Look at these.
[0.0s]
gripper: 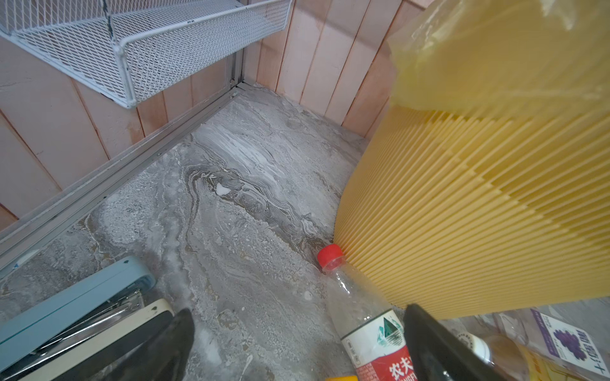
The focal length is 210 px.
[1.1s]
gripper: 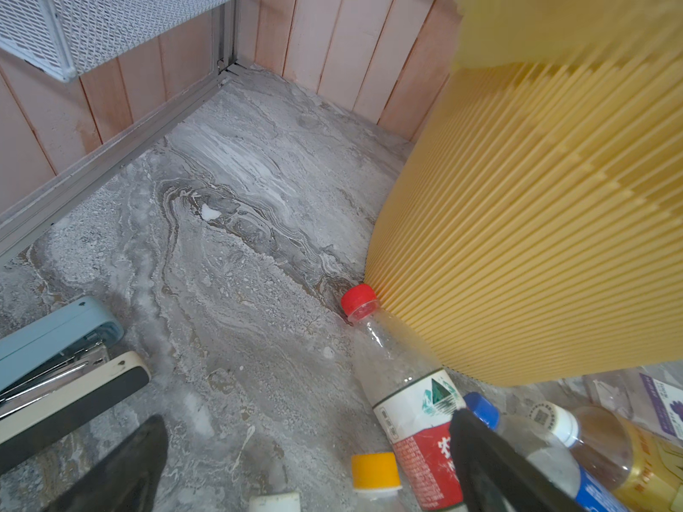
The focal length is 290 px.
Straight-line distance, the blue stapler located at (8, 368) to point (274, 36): 0.520 metres.
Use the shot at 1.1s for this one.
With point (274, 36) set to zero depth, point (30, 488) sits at -0.324 metres.
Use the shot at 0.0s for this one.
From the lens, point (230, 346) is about 0.211 metres away.
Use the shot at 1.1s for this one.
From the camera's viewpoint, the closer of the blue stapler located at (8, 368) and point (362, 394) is the blue stapler located at (8, 368).
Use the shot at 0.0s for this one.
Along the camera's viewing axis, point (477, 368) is 0.061 metres out.
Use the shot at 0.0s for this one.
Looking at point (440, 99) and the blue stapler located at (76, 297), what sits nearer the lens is point (440, 99).
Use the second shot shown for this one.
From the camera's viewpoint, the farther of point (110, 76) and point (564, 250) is point (110, 76).
